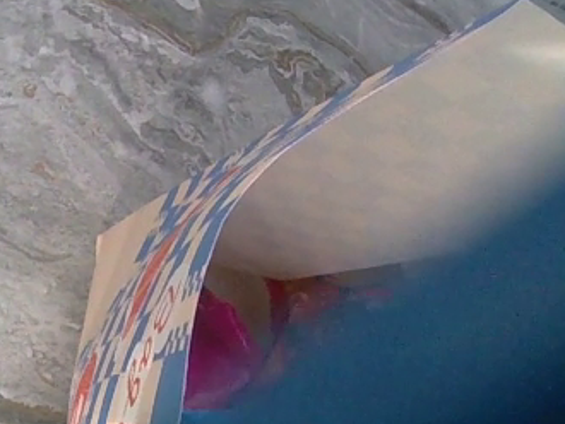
Query: From the camera, how far is the spot at pixel <406, 38> in inches?
Result: 20.1
Query: Identify whichever of the spot at pixel <45, 409> and the spot at pixel <100, 29> lies farther from the camera.
Result: spot at pixel <100, 29>
Query: Looking at this photo, what's the depth of the spot at pixel <96, 132> in inches?
Result: 15.0
Query: How far is the spot at pixel <89, 57> from where the picture was taken in inches?
Result: 15.5
Query: Judge whether the spot at pixel <76, 110> lies more than 32 in away from the camera. (yes/no)
Result: no
